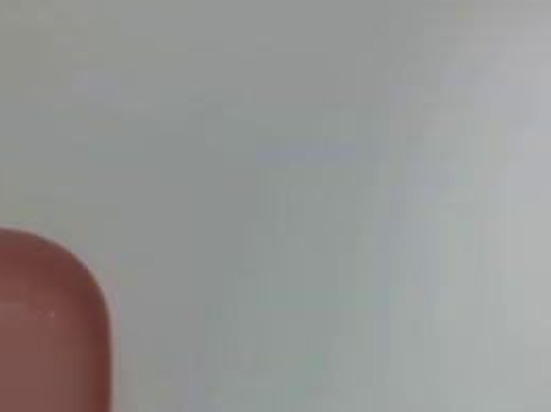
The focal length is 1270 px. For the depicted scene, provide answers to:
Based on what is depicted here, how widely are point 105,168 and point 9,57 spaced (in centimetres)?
7.6

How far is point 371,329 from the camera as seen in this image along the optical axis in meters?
0.449

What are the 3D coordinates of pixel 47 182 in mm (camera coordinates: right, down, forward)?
(-87, -9, 491)

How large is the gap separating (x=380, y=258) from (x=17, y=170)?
144 mm

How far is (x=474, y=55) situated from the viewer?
55.4 cm

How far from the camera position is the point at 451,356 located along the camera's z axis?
44.3cm

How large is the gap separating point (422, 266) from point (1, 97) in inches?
7.28

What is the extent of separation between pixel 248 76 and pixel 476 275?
5.33 inches

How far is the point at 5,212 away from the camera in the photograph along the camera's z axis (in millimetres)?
479

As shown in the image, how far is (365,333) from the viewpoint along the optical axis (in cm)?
44.8

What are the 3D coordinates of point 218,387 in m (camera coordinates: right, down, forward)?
(-0.019, 0.062, 0.429)

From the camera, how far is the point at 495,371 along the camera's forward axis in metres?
0.439

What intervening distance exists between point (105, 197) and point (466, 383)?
154mm

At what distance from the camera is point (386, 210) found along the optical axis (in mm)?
489

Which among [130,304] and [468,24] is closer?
[130,304]

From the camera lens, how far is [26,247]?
452 mm

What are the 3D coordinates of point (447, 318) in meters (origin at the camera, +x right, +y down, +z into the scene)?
(0.061, 0.040, 0.454)

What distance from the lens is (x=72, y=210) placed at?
481 millimetres

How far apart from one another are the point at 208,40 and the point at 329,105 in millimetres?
64

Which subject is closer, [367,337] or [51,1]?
[367,337]

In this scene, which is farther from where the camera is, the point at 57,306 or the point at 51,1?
the point at 51,1
